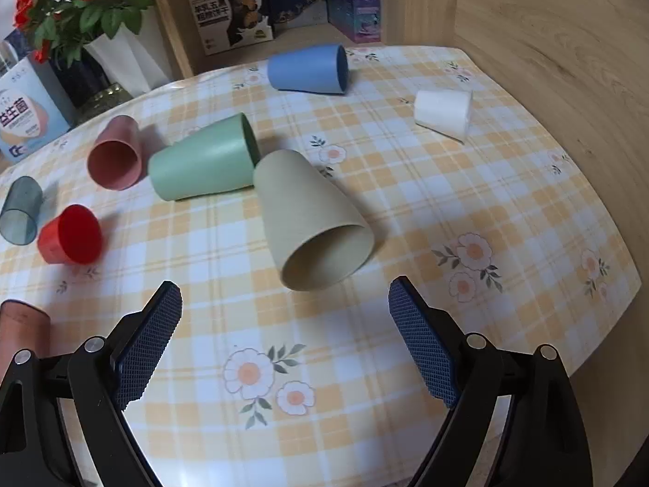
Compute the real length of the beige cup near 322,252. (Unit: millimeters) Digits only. 116
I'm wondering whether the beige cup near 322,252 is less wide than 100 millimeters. Yep.
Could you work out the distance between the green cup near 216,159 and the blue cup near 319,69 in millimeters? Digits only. 197
